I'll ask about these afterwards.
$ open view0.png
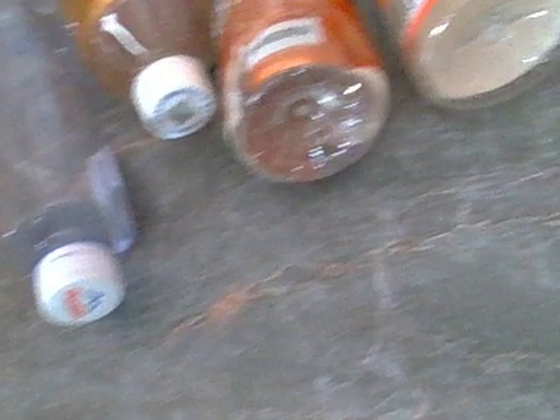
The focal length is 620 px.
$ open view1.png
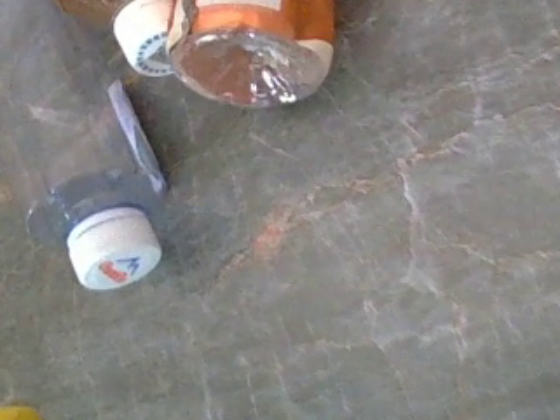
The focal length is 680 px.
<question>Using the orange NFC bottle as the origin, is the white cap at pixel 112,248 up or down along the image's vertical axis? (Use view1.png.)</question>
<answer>down</answer>
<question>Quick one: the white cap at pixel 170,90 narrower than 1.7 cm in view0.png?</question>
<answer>no</answer>
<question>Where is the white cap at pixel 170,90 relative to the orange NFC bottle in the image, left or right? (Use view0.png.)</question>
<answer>left</answer>
